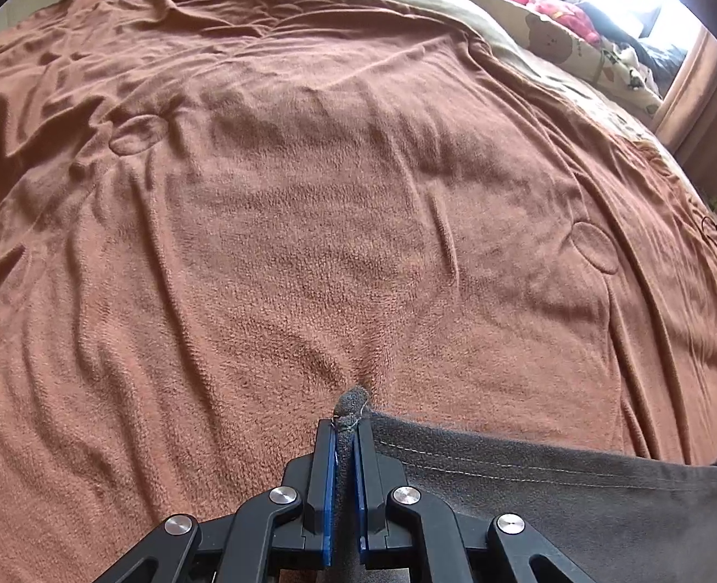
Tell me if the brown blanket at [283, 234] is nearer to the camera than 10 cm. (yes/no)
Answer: no
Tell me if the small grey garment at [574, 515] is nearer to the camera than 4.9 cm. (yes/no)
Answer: no
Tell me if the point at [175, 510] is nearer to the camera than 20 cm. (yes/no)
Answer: yes
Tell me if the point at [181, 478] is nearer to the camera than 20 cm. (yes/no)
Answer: yes
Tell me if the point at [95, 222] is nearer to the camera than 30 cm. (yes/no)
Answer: yes
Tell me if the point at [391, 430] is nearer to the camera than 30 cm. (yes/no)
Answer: yes
